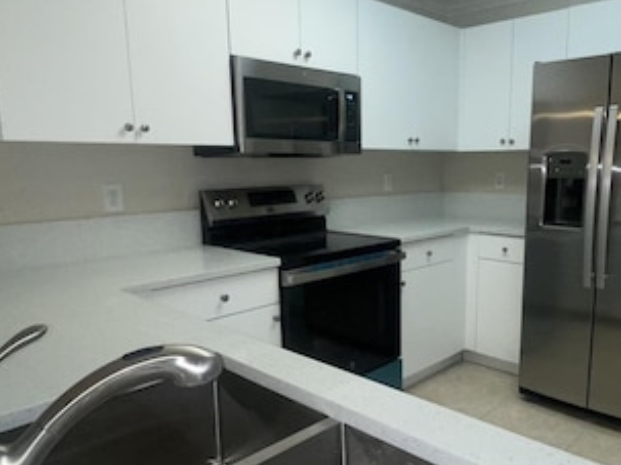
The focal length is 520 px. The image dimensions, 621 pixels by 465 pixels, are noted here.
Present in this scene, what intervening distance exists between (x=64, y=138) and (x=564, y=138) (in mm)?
2071

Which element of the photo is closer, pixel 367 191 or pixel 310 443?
pixel 310 443

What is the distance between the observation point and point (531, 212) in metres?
2.51

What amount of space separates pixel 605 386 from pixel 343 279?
137 centimetres

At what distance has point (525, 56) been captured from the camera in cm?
288

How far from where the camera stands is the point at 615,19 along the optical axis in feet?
8.24

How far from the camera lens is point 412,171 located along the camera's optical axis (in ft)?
11.8

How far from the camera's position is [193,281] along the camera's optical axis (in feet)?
6.29

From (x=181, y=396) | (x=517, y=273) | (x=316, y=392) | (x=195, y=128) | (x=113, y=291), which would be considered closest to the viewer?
(x=316, y=392)

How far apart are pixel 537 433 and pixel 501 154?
188 cm

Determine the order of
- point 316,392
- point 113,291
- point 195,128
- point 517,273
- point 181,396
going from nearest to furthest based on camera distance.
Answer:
1. point 316,392
2. point 181,396
3. point 113,291
4. point 195,128
5. point 517,273

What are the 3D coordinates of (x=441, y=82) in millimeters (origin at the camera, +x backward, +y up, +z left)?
(-3138, 912, -830)

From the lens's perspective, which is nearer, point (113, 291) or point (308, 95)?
point (113, 291)

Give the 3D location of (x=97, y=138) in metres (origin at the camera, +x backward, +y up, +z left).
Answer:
(-1.94, 0.32, 0.71)

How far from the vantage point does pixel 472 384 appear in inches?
113

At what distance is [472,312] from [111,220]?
6.68 ft

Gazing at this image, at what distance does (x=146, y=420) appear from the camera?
1.08 metres

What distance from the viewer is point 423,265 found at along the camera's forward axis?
279 centimetres

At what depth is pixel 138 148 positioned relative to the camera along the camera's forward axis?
7.77 feet

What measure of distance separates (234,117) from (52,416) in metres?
1.79

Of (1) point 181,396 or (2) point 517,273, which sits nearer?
(1) point 181,396

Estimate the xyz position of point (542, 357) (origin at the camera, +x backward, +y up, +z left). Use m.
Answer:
(-2.52, -0.66, -1.22)

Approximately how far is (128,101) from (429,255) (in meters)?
1.66
